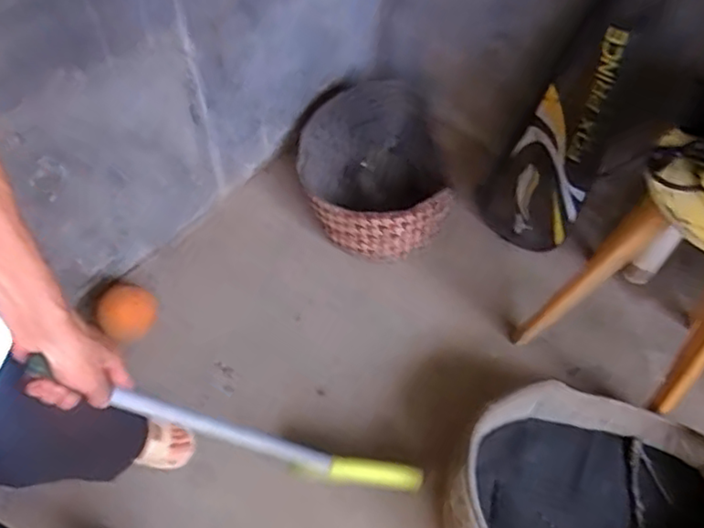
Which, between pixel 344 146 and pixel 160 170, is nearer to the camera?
pixel 160 170

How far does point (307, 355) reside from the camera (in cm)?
136.4

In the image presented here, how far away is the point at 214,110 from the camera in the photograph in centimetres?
138.5

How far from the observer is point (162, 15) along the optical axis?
114.1cm

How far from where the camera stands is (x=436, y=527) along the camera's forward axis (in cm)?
119.7

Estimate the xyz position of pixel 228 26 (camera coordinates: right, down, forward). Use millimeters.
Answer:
(-243, -468, 1263)

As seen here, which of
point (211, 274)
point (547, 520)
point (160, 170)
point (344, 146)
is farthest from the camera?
point (344, 146)

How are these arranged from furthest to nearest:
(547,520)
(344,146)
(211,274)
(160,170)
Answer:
(344,146), (211,274), (160,170), (547,520)

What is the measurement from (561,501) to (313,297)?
663 millimetres

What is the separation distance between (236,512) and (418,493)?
1.178 feet

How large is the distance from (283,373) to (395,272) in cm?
35.2

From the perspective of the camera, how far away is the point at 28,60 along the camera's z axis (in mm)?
1017

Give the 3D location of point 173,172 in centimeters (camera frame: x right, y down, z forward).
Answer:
(-38.4, -19.6, 136.2)

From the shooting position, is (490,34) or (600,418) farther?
(490,34)

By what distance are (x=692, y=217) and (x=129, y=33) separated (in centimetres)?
96.3

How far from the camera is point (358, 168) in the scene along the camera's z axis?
5.339 ft

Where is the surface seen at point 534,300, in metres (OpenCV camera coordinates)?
(0.419, 0.083, 1.443)

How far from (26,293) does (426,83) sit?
1280 millimetres

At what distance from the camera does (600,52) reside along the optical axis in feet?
4.00

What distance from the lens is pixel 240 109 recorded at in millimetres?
1460

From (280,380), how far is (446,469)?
38.7 cm

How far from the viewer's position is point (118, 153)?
1.22 m

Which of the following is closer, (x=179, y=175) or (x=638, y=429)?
(x=638, y=429)
